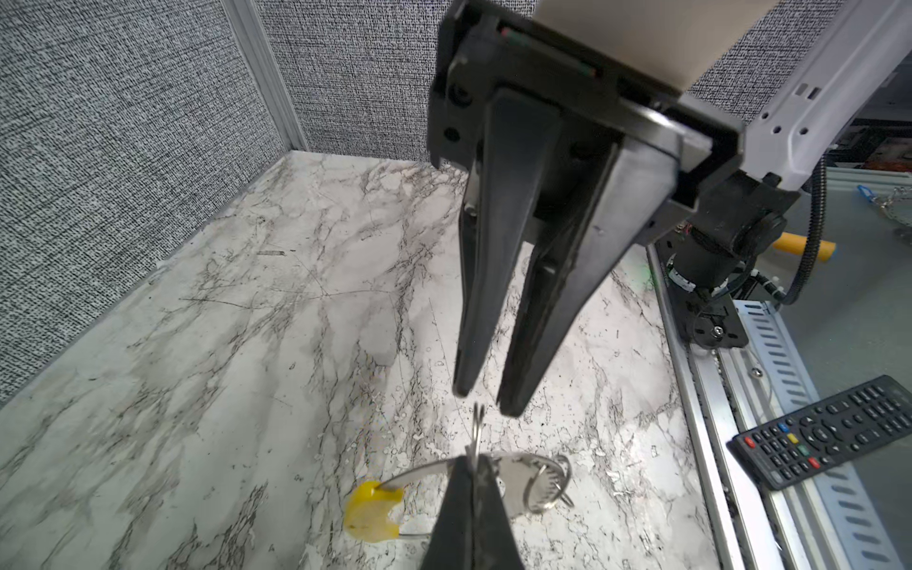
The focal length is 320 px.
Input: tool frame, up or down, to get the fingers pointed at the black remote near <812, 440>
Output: Down.
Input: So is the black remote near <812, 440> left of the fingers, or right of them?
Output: Right.
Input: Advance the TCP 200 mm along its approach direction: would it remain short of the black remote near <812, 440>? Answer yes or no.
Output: No.
